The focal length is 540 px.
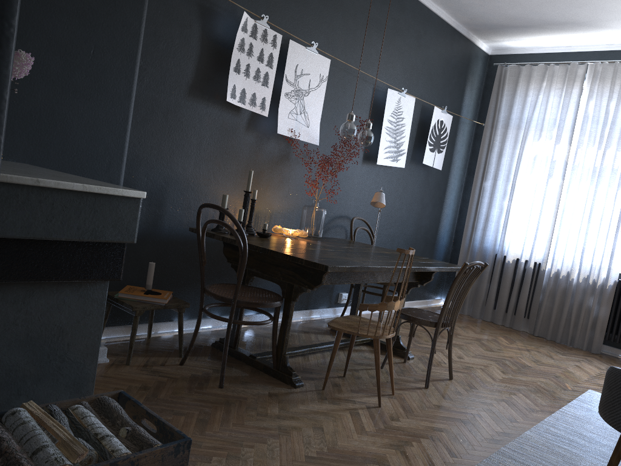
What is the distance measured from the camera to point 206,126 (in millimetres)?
3432

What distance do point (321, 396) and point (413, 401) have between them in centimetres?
55

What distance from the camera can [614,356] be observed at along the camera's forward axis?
17.0 feet

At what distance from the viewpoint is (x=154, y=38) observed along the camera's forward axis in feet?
10.0

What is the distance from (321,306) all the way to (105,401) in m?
3.12

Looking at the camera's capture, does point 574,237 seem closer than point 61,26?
No

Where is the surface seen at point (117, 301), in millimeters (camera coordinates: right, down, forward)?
(-1047, 323, 2916)

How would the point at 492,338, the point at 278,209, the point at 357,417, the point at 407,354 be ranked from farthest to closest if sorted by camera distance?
the point at 492,338 > the point at 278,209 > the point at 407,354 > the point at 357,417

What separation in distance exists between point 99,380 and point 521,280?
449 cm

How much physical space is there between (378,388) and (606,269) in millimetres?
3410

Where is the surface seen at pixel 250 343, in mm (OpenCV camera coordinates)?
(-399, 681, 3588)

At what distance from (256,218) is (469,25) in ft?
10.7

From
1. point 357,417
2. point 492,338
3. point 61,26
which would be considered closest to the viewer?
point 61,26

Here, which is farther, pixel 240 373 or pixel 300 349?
pixel 300 349

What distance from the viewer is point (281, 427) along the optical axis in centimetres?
242

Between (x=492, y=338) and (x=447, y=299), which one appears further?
(x=492, y=338)

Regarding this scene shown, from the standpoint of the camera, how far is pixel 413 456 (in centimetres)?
235

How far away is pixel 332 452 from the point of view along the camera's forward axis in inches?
89.0

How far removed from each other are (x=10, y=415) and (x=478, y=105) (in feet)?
19.3

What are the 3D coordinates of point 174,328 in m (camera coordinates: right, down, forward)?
(-0.89, 0.57, 3.51)

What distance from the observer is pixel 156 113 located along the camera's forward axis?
3149 millimetres

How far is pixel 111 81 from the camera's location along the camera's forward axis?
2.61 m

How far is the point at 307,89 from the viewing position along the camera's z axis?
3920 mm
